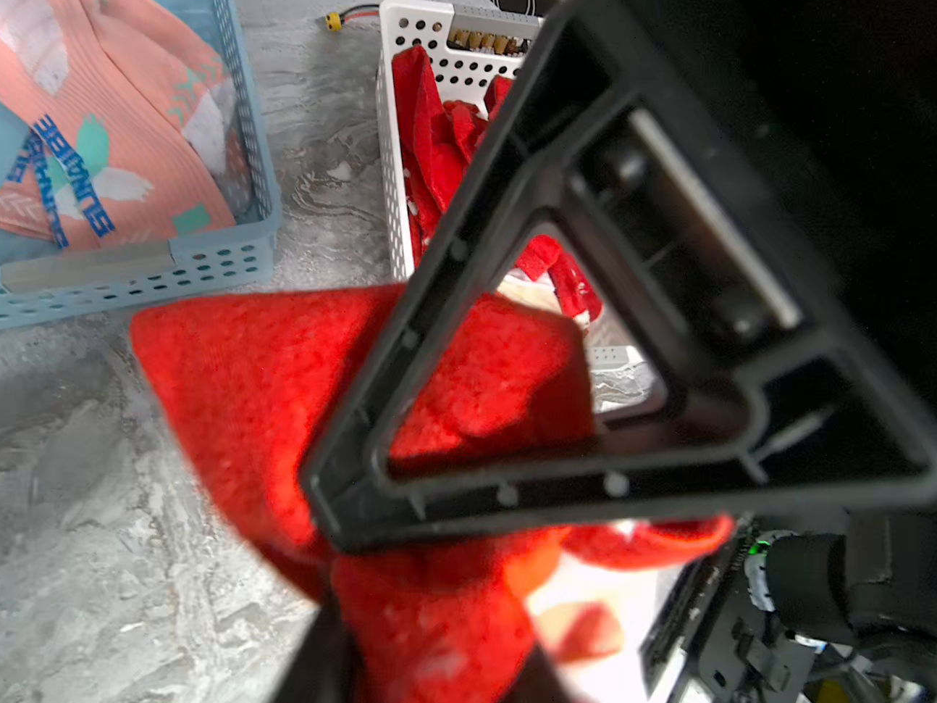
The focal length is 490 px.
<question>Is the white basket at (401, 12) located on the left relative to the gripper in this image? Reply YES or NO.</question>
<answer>YES</answer>
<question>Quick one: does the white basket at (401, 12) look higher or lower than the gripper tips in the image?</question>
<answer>Higher</answer>
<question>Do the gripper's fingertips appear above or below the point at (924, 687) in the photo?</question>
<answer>Above</answer>
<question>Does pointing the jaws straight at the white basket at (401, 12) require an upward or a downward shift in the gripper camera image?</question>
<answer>Up</answer>
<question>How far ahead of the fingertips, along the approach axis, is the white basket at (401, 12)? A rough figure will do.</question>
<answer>40 centimetres</answer>
